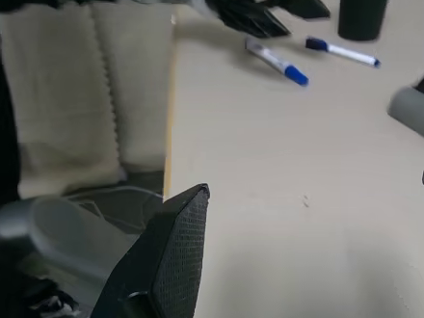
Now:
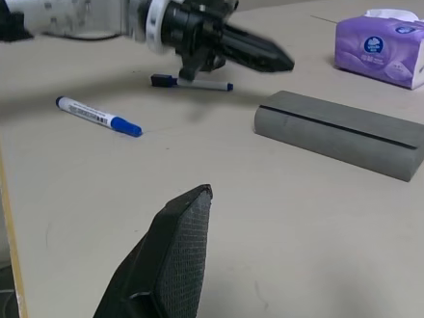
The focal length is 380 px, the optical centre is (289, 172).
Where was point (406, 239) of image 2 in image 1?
out of view
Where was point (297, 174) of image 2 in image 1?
[418, 164]
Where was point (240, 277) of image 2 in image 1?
[337, 240]
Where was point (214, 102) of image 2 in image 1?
[357, 75]
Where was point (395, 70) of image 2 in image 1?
out of view
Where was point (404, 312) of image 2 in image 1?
out of view
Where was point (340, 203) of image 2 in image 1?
out of view
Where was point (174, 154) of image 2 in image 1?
[309, 115]
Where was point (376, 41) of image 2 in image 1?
out of view
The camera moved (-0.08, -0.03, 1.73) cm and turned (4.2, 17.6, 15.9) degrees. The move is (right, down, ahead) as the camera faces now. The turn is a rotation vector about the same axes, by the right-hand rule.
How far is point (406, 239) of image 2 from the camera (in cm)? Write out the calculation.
Match in image 1: out of view, so can't triangulate
Depth by eye ≈ 25.0 cm
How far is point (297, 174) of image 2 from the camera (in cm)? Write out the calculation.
Match in image 1: (418, 164)
Lens distortion: small
With the camera's turn undone = (418, 164) rotated by (-4.2, -17.6, -15.9) degrees = (295, 174)
Parallax in x = 295 - 297 = -2 px, too small to triangulate
Depth by eye ≈ 31.2 cm
